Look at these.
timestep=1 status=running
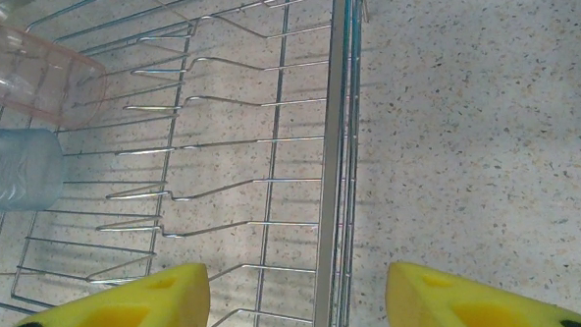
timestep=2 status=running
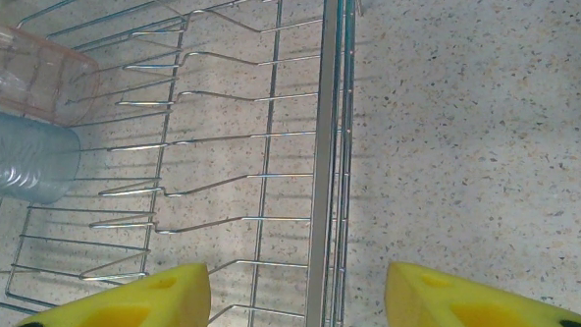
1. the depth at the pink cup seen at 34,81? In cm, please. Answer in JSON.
{"result_cm": 36.9}
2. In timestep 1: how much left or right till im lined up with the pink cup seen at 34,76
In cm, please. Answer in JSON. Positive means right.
{"right_cm": -24.9}
